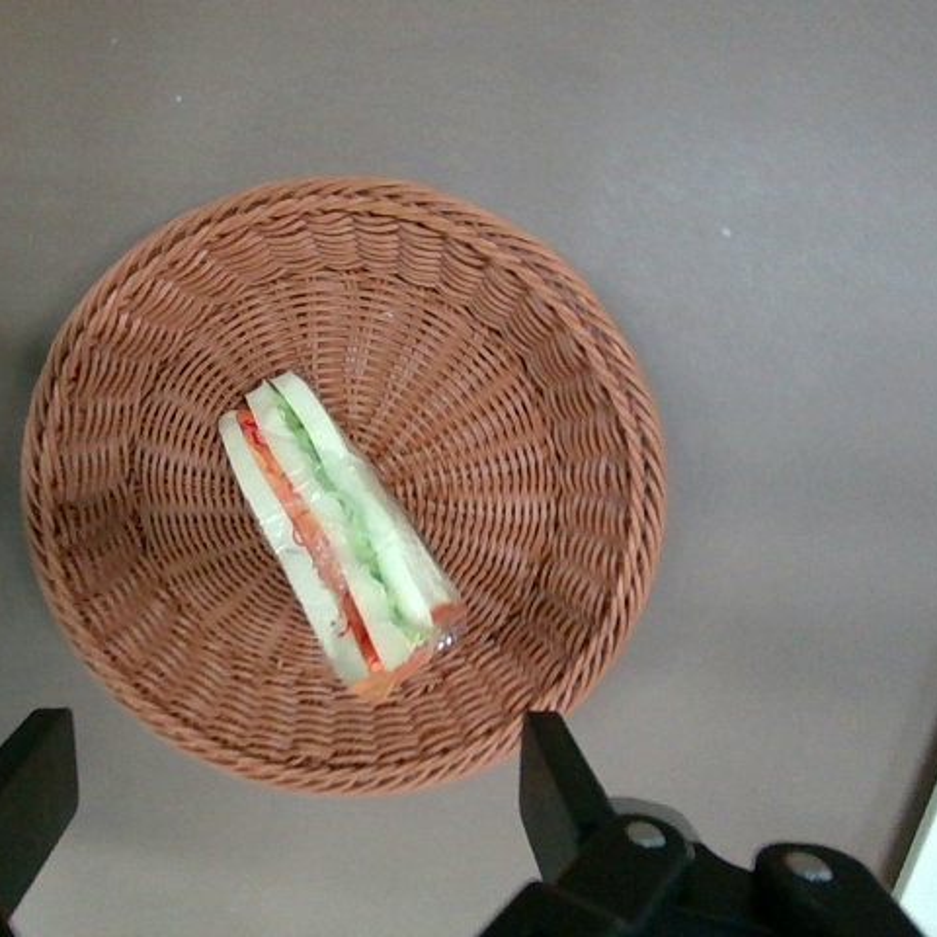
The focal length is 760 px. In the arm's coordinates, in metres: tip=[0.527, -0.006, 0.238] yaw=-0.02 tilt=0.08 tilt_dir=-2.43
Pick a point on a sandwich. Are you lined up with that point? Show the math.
Sandwich: pixel (379, 604)
Where the gripper would land: (350, 528)
Error right in the image ≈ 0.012 m
Error up in the image ≈ -0.024 m
Image right, in the arm's axes = (cos(yaw), sin(yaw)) = (cos(-0.02), sin(-0.02)) = (1.000, -0.020)
Image up, in the arm's axes = (-sin(yaw), cos(yaw)) = (0.020, 1.000)
Move = error right · image right + error up · image up = 0.012 · (1.000, -0.020) + (-0.024) · (0.020, 1.000) = (0.012, -0.024) m
Goal = tip + move = (0.527, -0.006) + (0.012, -0.024) = (0.539, -0.030) m
Length of the move = √(0.012² + (-0.024)²) = 0.027 m
Lined up (within 0.02 m)? 0.027 ≥ 0.02, so no
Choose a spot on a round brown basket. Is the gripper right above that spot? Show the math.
Round brown basket: pixel (448, 340)
Where the gripper would land: (350, 528)
Error right in the image ≈ 0.043 m
Error up in the image ≈ 0.072 m
Image right, in the arm's axes = (cos(yaw), sin(yaw)) = (cos(-0.02), sin(-0.02)) = (1.000, -0.020)
Image up, in the arm's axes = (-sin(yaw), cos(yaw)) = (0.020, 1.000)
Move = error right · image right + error up · image up = 0.043 · (1.000, -0.020) + 0.072 · (0.020, 1.000) = (0.044, 0.071) m
Goal = tip + move = (0.527, -0.006) + (0.044, 0.071) = (0.571, 0.065) m
Length of the move = √(0.044² + 0.071²) = 0.084 m
Lined up (within 0.02 m)? 0.084 ≥ 0.02, so no
